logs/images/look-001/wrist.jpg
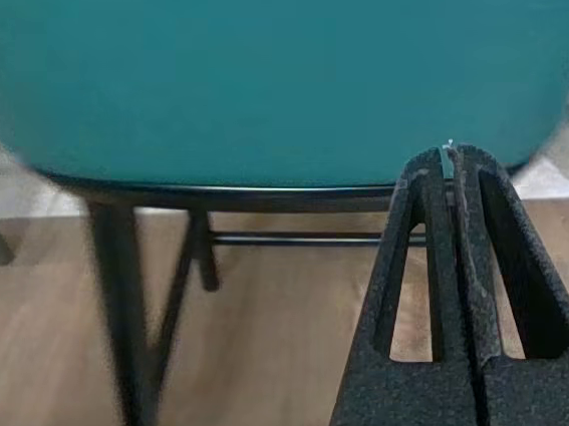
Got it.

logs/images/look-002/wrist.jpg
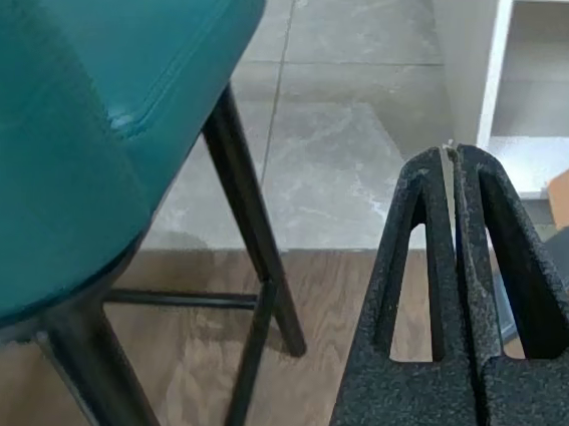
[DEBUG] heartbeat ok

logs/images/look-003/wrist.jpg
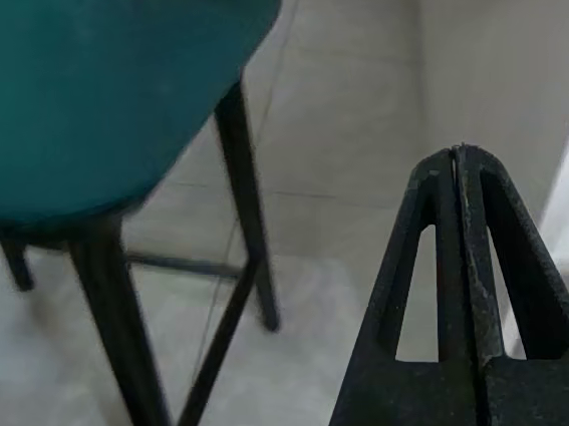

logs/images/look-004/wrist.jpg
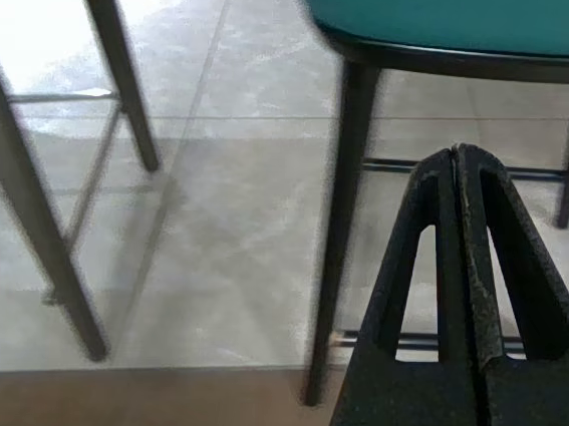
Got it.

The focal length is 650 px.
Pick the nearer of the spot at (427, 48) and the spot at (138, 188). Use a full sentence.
Between the spot at (427, 48) and the spot at (138, 188), the one closer to the camera is the spot at (427, 48).
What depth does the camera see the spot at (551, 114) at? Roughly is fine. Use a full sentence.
The spot at (551, 114) sits 134 cm from the camera.
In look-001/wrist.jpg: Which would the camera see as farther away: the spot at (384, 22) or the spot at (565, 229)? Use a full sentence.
Of the spot at (384, 22) and the spot at (565, 229), the more distant from the viewpoint is the spot at (565, 229).
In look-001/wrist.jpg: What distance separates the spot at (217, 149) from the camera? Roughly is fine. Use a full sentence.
The z-distance from the camera to the spot at (217, 149) is 36 cm.
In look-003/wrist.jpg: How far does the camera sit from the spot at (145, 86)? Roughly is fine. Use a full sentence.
The camera's distance to the spot at (145, 86) comes out to 41 cm.
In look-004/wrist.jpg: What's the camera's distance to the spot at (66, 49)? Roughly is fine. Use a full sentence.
The picture puts the spot at (66, 49) at a depth of 163 cm.
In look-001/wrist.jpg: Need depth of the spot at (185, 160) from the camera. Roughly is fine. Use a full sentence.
From the lens, the spot at (185, 160) is about 37 cm away.
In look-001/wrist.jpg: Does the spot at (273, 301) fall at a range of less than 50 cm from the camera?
No.
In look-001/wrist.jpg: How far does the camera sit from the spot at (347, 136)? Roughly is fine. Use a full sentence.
From where the picture was taken, the spot at (347, 136) is about 34 cm away.
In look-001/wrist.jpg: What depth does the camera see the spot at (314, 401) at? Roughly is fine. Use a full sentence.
The z-distance from the camera to the spot at (314, 401) is 90 cm.
